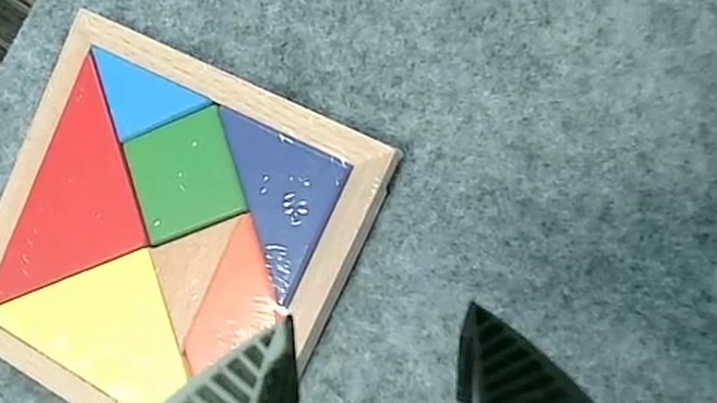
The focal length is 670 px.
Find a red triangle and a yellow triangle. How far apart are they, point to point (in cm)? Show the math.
Red triangle: pixel (79, 220), depth: about 21.6 cm
Yellow triangle: pixel (98, 320), depth: about 21.5 cm
Difference across the image: about 3.3 cm
Depth difference = 21.6 - 21.5 = 0.1 cm
Total distance = sqrt(difference across the image^2 + depth difference^2) = sqrt(3.3^2 + 0.1^2) = 3.3 cm
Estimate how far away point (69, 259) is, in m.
0.217
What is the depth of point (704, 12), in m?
0.178
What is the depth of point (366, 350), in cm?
20.1
